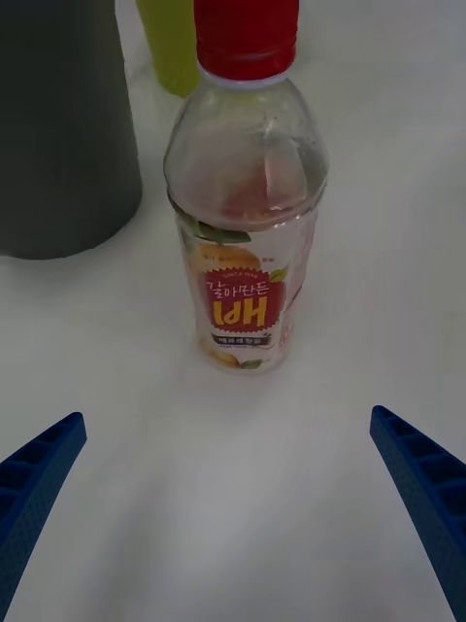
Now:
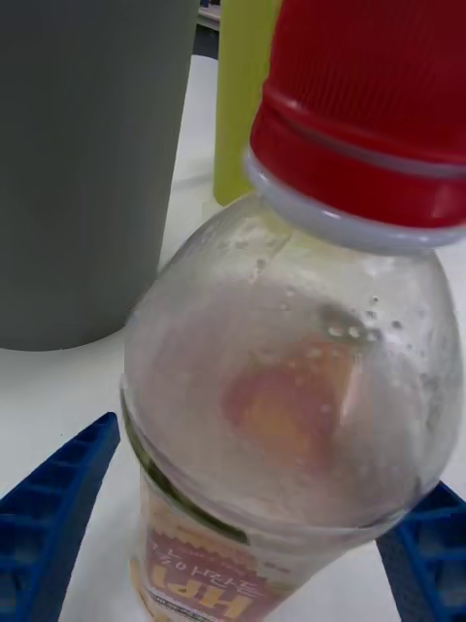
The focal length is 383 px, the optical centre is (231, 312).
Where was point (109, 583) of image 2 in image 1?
[190, 361]
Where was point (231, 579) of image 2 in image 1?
[252, 285]
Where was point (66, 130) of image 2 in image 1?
[51, 66]
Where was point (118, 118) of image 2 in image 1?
[82, 42]
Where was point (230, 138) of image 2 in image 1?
[158, 19]
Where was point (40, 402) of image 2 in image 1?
[99, 283]
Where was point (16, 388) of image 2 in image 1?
[77, 280]
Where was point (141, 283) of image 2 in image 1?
[134, 176]
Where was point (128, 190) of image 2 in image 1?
[105, 99]
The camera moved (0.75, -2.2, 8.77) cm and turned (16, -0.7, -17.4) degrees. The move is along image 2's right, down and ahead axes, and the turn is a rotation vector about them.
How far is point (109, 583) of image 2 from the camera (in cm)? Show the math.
Same point in image 1: (190, 361)
Lens distortion: small
With the camera's turn undone = (190, 361) rotated by (-16, 0.7, 17.4) degrees = (161, 459)
Parallax in y = 459 - 583 = -124 px
Pixels from centre = 459 - 312 = 147 px
Depth = (focal length * move down - pixels from centre * move ahead) / parallax = (383 * (-2.2) - 147 * 8.77) / (-124) = (-842.6 - 1289.19) / (-124) = -2131.79 / (-124) = 17.2 cm
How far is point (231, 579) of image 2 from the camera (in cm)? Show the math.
Same point in image 1: (252, 285)
Lens distortion: small
With the camera's turn undone = (252, 285) rotated by (-16, 0.7, 17.4) degrees = (248, 400)
Parallax in y = 400 - 579 = -179 px
Pixels from centre = 400 - 312 = 88 px
Depth = (focal length * move down - pixels from centre * move ahead) / parallax = (383 * (-2.2) - 88 * 8.77) / (-179) = (-842.6 - 771.76) / (-179) = -1614.36 / (-179) = 9.0 cm
